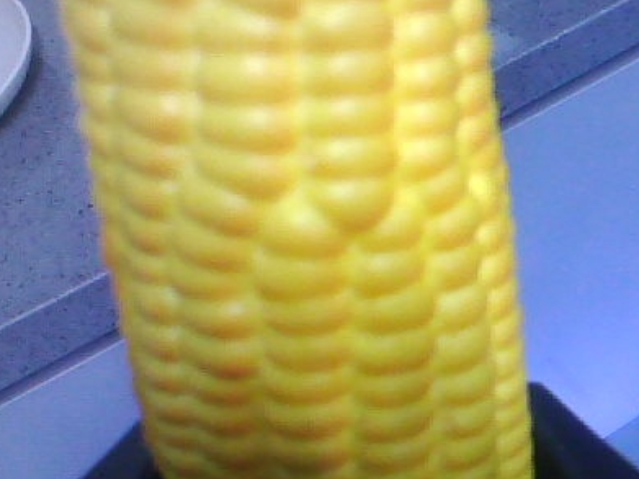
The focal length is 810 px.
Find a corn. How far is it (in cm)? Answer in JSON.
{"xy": [281, 48], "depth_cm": 6.8}
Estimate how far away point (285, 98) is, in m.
0.070
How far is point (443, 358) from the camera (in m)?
0.080
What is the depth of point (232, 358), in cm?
7.8
